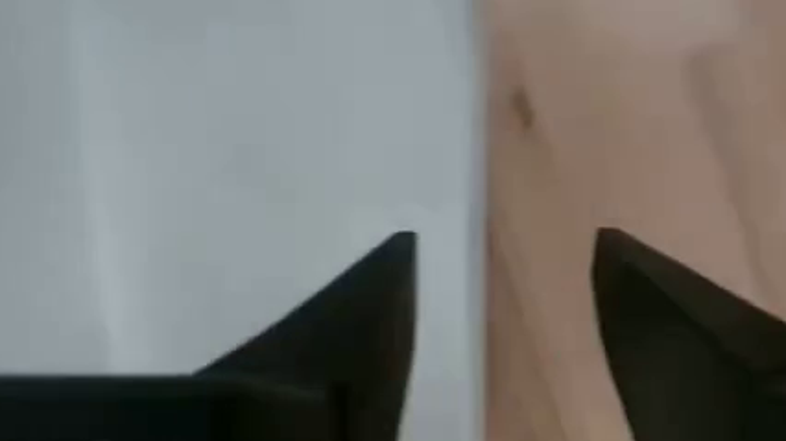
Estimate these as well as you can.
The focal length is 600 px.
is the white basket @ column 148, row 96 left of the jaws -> yes
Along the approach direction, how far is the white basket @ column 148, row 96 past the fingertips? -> 11.8 cm from the fingertips.
